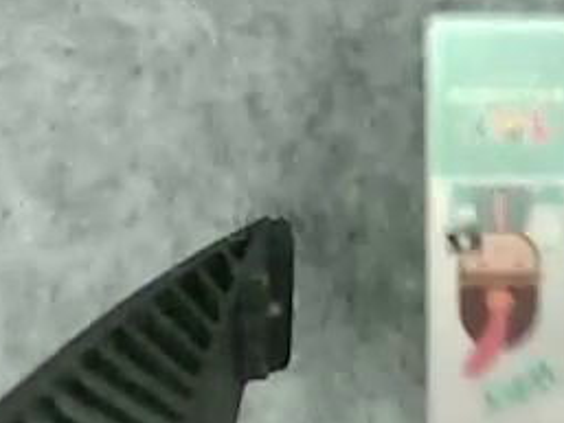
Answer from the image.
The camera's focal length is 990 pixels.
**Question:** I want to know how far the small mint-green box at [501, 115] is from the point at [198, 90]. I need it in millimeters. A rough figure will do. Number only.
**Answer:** 38

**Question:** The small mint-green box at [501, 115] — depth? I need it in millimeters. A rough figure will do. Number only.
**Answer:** 113

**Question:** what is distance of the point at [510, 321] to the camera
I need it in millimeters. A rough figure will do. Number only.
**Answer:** 118

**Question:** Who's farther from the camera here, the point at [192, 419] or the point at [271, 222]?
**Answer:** point at [271, 222]

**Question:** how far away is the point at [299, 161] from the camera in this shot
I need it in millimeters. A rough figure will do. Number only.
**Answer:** 127

